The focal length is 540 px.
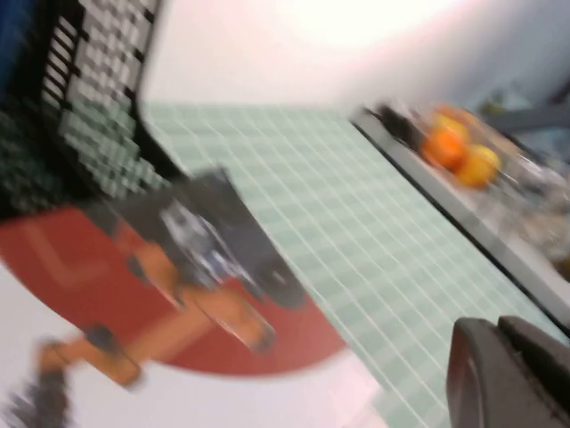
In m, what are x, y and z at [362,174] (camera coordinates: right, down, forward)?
(0.141, -0.084, 1.014)

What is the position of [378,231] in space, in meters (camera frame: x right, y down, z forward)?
(0.146, 0.020, 0.870)

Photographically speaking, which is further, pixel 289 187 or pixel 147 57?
pixel 289 187

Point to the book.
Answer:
(134, 294)

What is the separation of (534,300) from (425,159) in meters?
0.424

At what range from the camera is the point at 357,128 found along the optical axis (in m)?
1.273

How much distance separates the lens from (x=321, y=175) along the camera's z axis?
2.967ft

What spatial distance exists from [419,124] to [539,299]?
1.834 ft

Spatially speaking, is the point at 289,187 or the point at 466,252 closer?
the point at 289,187

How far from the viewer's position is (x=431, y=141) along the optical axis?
1363 millimetres

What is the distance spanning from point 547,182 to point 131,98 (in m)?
1.110

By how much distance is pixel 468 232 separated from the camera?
3.837 ft

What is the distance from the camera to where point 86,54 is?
19.22 inches

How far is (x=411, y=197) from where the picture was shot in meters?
1.077

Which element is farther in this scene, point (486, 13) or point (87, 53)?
point (486, 13)

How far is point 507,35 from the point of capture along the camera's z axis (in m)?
1.551

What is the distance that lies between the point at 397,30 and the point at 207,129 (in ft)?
1.741

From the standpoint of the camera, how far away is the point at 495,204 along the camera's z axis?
1.317 metres
